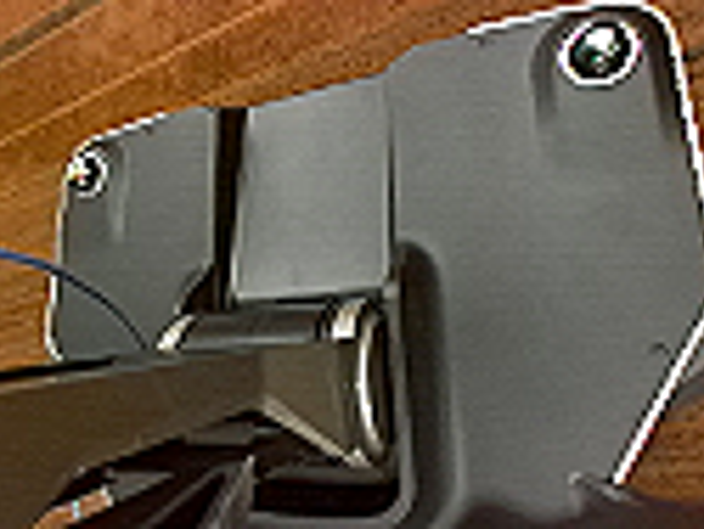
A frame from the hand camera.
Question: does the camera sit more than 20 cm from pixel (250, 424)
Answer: yep

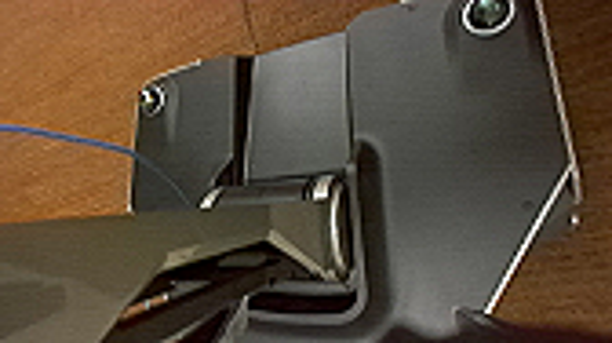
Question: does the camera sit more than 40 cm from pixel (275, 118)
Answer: yep

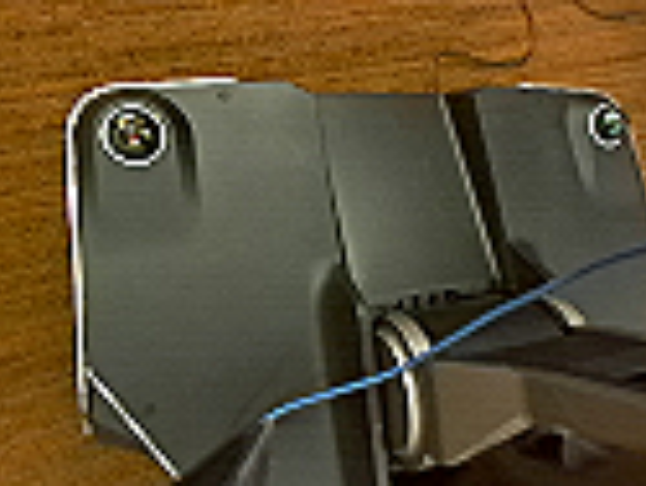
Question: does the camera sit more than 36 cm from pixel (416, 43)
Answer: yep

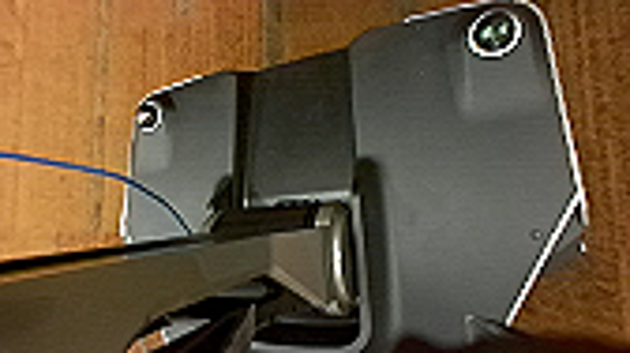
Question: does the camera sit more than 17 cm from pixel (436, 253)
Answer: yep

